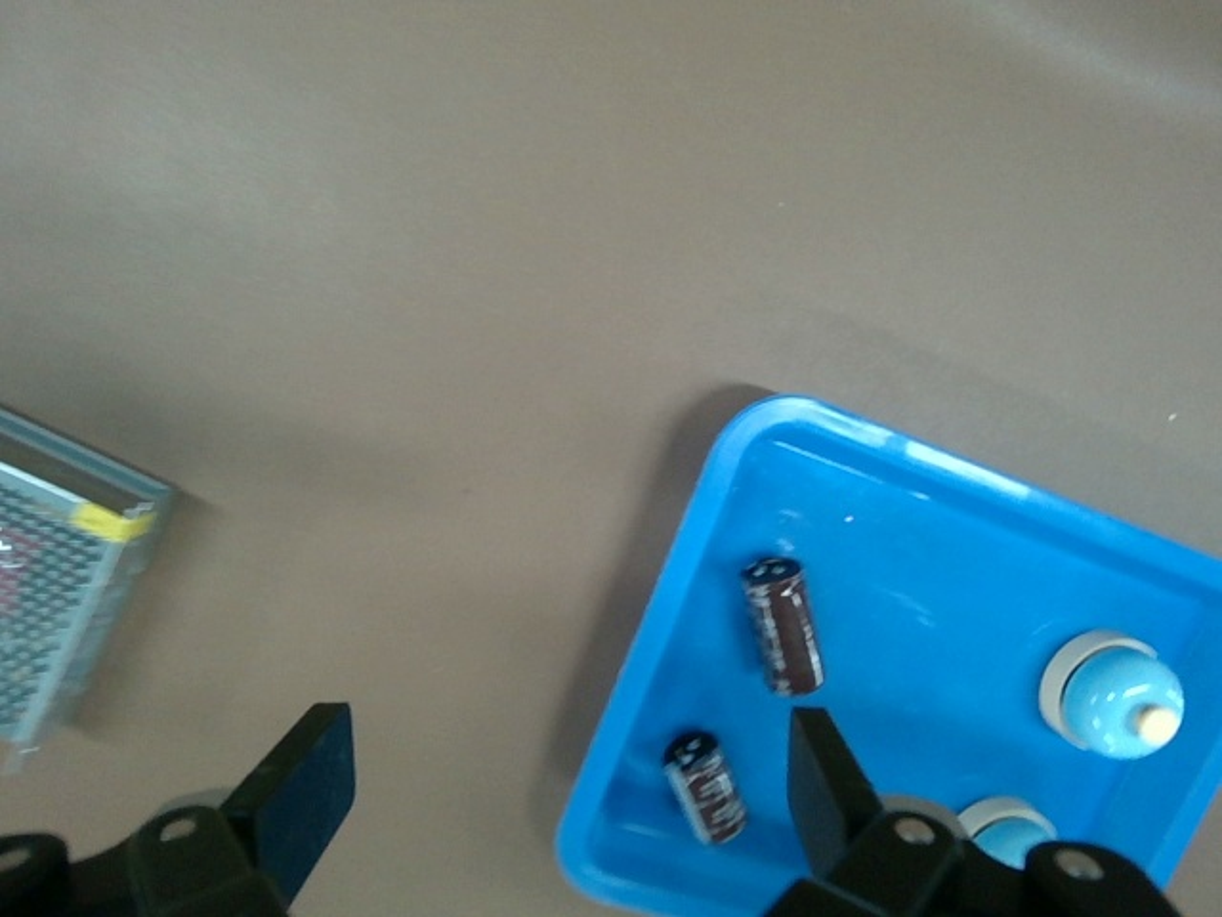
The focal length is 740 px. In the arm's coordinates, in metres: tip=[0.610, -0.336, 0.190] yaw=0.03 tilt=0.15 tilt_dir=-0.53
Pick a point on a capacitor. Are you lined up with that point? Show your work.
Capacitor: at (705, 786)
Where the gripper would land: (545, 532)
Error right in the picture ≈ 0.072 m
Error up in the picture ≈ -0.123 m
Picture right, in the arm's axes = (cos(yaw), sin(yaw)) = (cos(0.03), sin(0.03)) = (1.000, 0.030)
Picture up, in the arm's axes = (-sin(yaw), cos(yaw)) = (-0.030, 1.000)
Move = error right * picture right + error up * picture up = 0.072 * (1.000, 0.030) + (-0.123) * (-0.030, 1.000) = (0.076, -0.121) m
Target = tip + move = (0.610, -0.336) + (0.076, -0.121) = (0.686, -0.457) m
Distance to move = sqrt(0.076^2 + (-0.121)^2) = 0.143 m
Lined up (within 0.02 m)? 0.143 >= 0.02, so no
